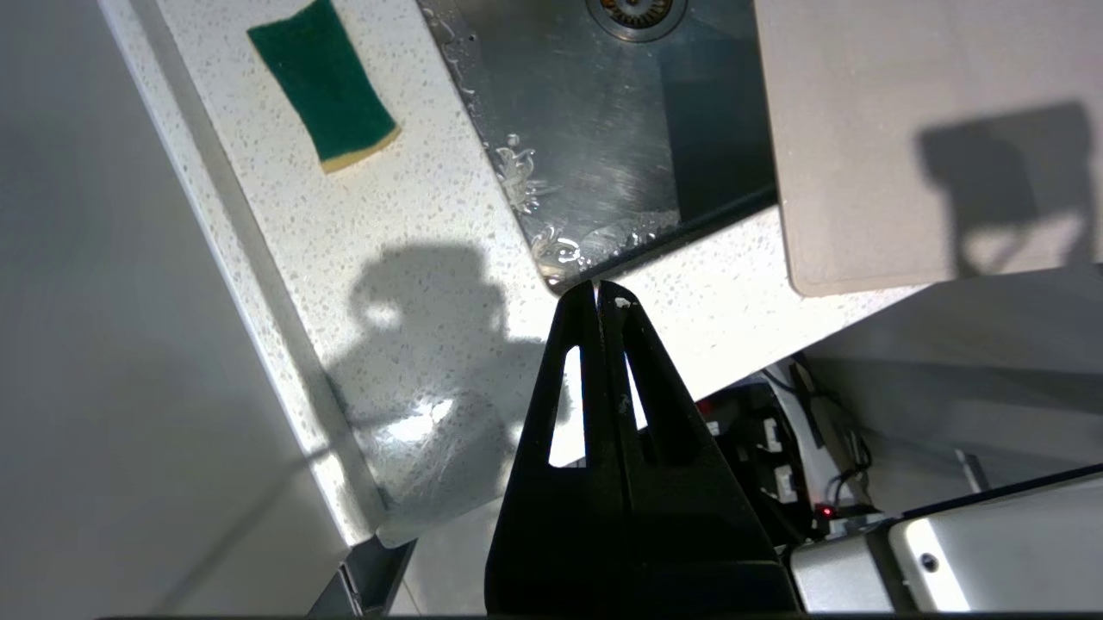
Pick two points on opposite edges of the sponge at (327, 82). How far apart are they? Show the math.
Real span ≈ 5.0 cm
Opposite edges: (290, 102), (361, 64)
Apparent span = √((361 - 290)² + (102 - 64)²) = 81 px
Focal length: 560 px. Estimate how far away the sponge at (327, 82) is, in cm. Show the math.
Depth = focal length × real span / apparent span = 560 × 5.0 / 81 = 34.6 cm
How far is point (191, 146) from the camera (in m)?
0.322
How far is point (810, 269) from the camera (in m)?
0.392
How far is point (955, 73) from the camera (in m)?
0.408
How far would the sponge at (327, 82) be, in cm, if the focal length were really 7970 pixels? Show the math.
Depth = focal length × real span / apparent span = 7970 × 5.0 / 81 = 492.0 cm
